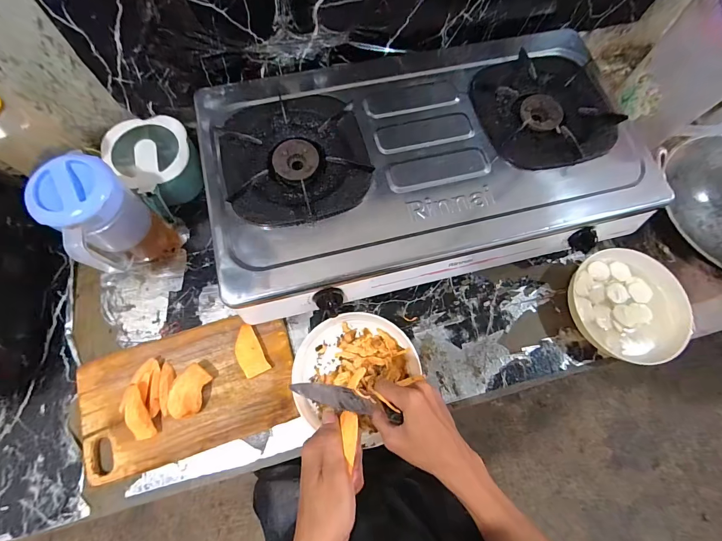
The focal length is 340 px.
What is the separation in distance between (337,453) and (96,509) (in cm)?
42.2

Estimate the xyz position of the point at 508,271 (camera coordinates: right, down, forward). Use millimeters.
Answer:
(262, 1, 605)

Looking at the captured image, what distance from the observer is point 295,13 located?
1.668ft

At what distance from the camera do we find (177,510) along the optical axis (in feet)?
3.623

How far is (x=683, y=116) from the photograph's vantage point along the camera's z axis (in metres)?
0.596

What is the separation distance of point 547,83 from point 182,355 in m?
0.740

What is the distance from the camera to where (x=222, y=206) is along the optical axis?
0.488 metres

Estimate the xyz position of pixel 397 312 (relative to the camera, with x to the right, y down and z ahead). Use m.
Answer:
(0.062, 0.071, 0.579)

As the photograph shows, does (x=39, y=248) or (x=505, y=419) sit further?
(x=505, y=419)

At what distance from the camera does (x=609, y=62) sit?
0.741m

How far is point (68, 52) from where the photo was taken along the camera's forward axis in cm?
47.3

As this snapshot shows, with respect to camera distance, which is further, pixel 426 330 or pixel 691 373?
pixel 691 373

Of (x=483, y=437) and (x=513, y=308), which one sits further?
(x=483, y=437)

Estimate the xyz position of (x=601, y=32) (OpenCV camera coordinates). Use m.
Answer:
(0.469, -0.464, 0.665)

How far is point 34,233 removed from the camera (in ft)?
1.803

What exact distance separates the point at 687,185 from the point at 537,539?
673 mm

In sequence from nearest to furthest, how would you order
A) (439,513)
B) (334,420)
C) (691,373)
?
1. (334,420)
2. (439,513)
3. (691,373)

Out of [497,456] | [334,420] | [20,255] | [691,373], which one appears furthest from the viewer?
[691,373]

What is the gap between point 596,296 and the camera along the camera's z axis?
22.86 inches

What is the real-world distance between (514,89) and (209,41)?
0.488m

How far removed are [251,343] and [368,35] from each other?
1.750 ft

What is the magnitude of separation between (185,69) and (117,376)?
48.6cm

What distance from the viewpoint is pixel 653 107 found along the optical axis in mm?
587
